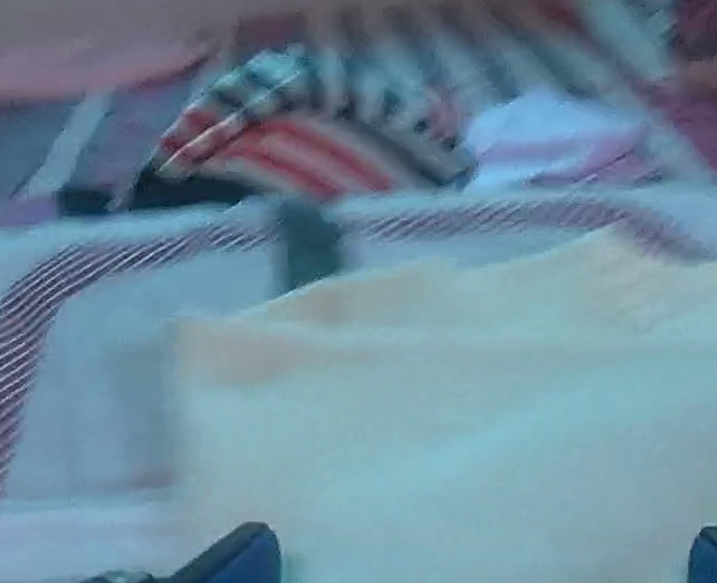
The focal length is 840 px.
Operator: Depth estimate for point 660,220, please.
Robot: 31.3 centimetres
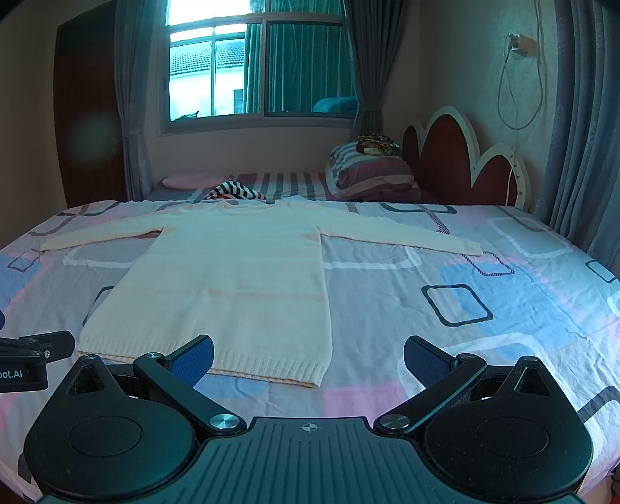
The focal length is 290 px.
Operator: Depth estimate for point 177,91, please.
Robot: 191.0 centimetres
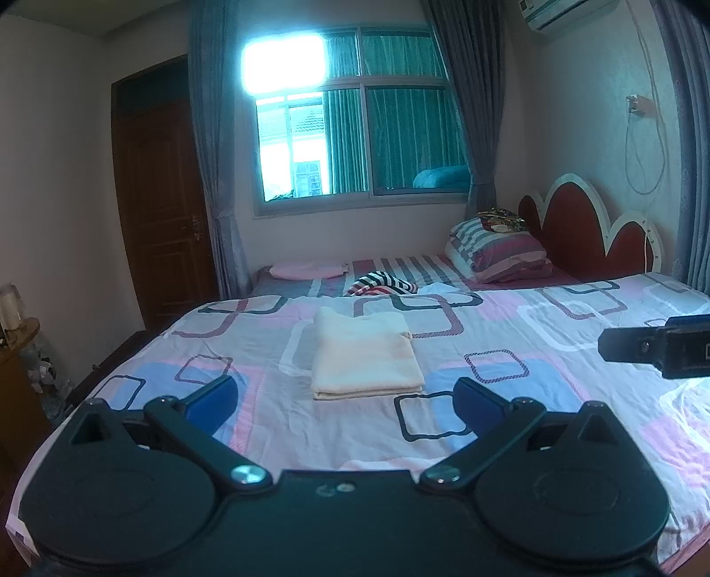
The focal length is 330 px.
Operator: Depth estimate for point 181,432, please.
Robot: 7.3 centimetres
